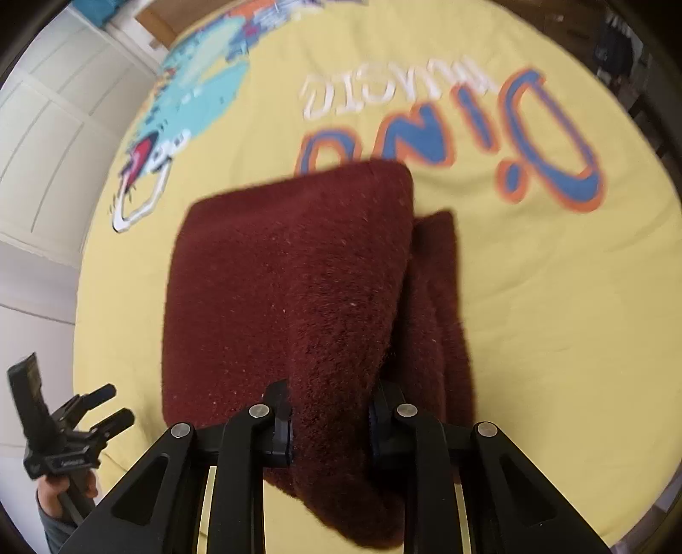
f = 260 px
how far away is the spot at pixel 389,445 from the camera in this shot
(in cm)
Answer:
It's about 6.4 centimetres away.
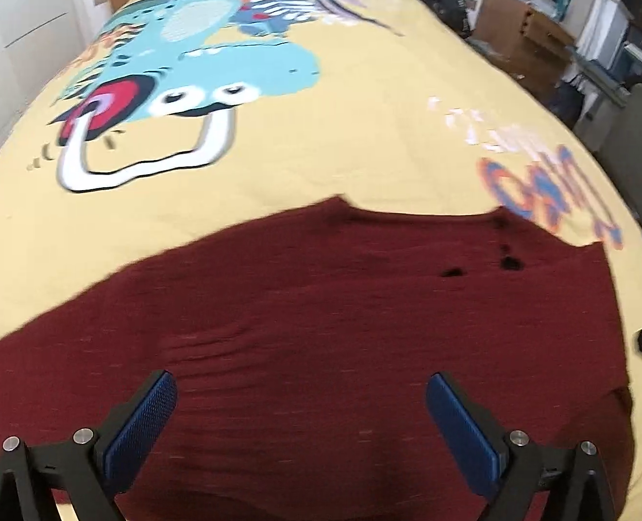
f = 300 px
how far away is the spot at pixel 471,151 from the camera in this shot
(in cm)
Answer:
It's about 38.2 centimetres away.
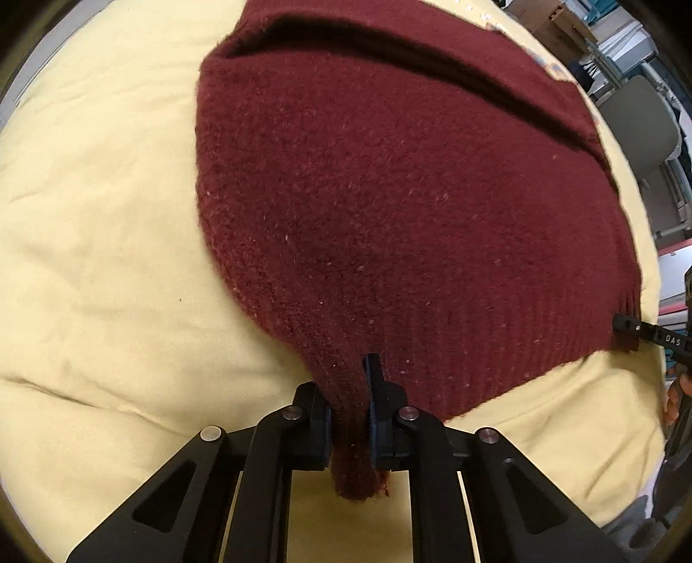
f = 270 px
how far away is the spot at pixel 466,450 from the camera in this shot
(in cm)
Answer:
It's about 6.7 centimetres away.
